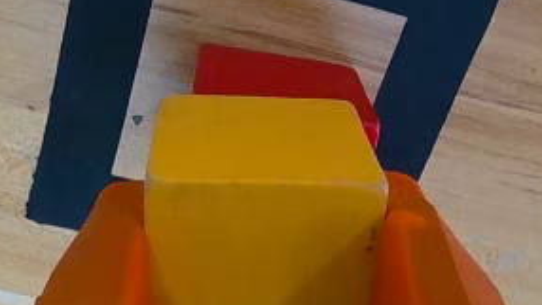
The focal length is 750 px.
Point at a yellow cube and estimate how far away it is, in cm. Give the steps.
Pixel: (266, 186)
Edge pixels: (147, 234), (376, 241)
Span in the image = √((376 − 147)² + (241 − 234)²) = 229 px
Real span ≈ 3.9 cm
Distance = focal length × real span ÷ span in the image = 750 × 3.9 ÷ 229 = 12.8 cm
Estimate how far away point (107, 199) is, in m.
0.13
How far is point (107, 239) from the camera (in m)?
0.12
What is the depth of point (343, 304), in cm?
13.2
